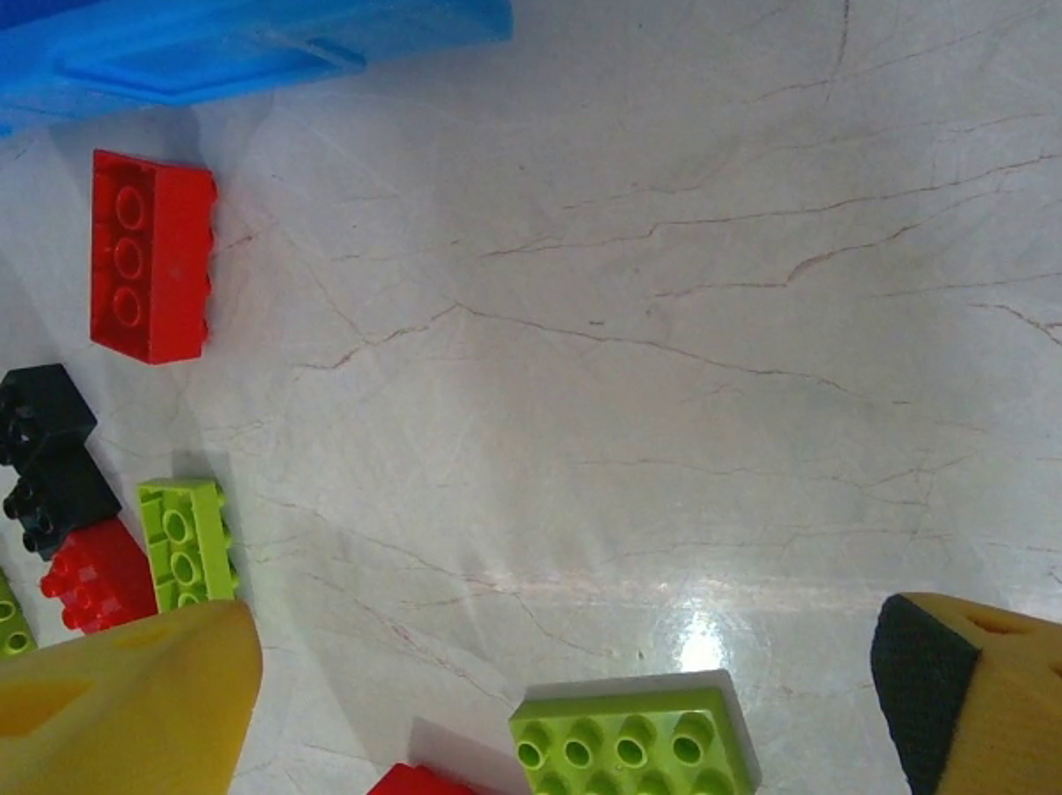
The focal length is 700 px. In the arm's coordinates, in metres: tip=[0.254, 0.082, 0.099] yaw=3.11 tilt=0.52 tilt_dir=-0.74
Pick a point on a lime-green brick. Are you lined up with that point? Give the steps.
Lime-green brick: pixel (648, 742)
Where the gripper would land: (709, 468)
Error right in the image: about -0.013 m
Error up in the image: about -0.074 m
Image right, in the arm's axes = (cos(yaw), sin(yaw)) = (cos(3.11), sin(3.11)) = (-1.000, 0.032)
Image up, in the arm's axes = (-sin(yaw), cos(yaw)) = (-0.032, -1.000)
Move = error right * image right + error up * image up = -0.013 * (-1.000, 0.032) + (-0.074) * (-0.032, -1.000) = (0.015, 0.074) m
Target = tip + move = (0.254, 0.082) + (0.015, 0.074) = (0.269, 0.156) m
Distance to move = sqrt(0.015^2 + 0.074^2) = 0.076 m
Lined up (within 0.02 m)? 0.076 >= 0.02, so no
